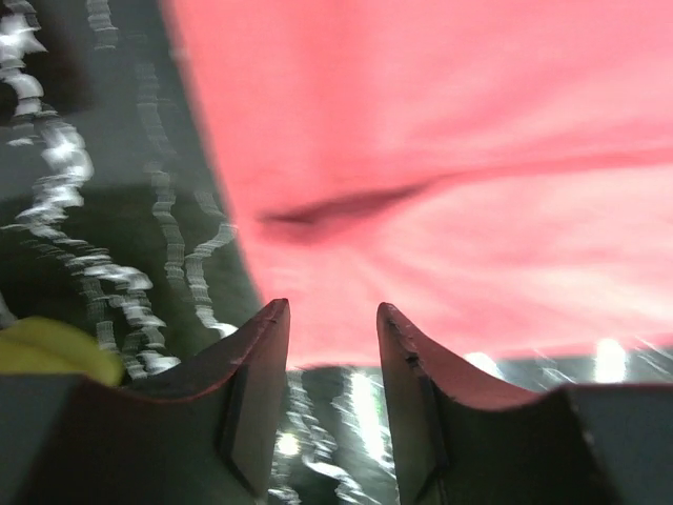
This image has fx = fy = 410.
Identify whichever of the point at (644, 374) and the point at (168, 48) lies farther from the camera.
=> The point at (644, 374) sits farther back.
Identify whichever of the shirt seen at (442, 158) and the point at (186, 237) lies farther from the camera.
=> The point at (186, 237) sits farther back.
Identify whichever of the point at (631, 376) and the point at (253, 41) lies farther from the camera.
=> The point at (631, 376) sits farther back.
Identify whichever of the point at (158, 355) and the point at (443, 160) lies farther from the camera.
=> The point at (158, 355) sits farther back.
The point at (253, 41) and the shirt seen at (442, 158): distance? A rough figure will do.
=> Straight line: 9cm.
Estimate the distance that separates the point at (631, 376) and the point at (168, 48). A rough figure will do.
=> I'd say 30cm.
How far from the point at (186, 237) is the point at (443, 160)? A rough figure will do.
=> Just about 14cm.
